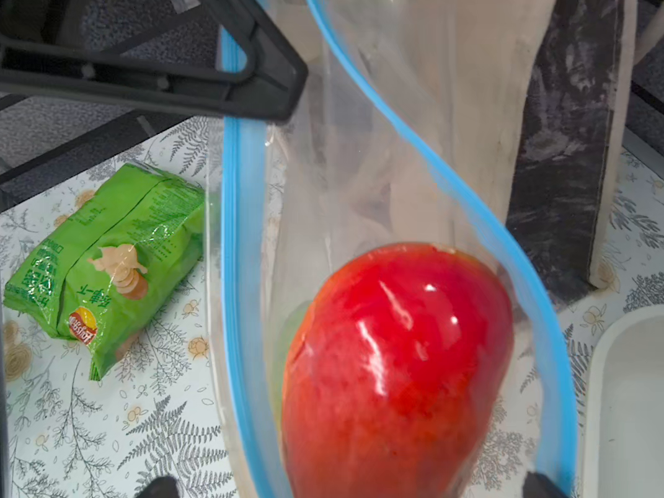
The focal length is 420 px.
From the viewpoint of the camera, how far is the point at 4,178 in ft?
1.984

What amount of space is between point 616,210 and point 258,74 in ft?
1.447

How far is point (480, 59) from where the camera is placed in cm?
22.2

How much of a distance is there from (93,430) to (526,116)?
0.459 metres

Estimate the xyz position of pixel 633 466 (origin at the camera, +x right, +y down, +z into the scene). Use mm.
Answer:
(233, 156, 309)

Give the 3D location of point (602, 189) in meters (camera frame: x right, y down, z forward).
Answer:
(0.207, -0.042, 0.312)

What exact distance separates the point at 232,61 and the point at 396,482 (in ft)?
0.358

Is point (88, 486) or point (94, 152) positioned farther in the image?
point (94, 152)

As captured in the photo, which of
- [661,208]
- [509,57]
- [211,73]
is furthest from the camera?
[661,208]

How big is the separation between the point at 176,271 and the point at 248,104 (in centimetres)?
37.0

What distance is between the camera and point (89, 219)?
0.445 metres

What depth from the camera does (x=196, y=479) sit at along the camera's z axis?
1.200 ft

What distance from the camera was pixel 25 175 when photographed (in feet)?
2.008

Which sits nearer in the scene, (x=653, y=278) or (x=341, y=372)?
(x=341, y=372)

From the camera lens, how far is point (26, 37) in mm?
91

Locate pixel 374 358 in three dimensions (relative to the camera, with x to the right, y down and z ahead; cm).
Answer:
(1.1, 2.6, 10.4)

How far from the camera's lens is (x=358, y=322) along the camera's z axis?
0.354 feet

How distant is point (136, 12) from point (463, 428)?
1.989 feet

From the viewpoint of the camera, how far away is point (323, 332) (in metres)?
0.113

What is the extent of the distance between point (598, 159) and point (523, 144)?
5.4 centimetres

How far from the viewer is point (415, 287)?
107 mm

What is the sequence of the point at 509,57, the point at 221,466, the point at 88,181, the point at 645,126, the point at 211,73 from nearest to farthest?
the point at 211,73 → the point at 509,57 → the point at 221,466 → the point at 645,126 → the point at 88,181

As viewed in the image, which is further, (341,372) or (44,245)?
(44,245)
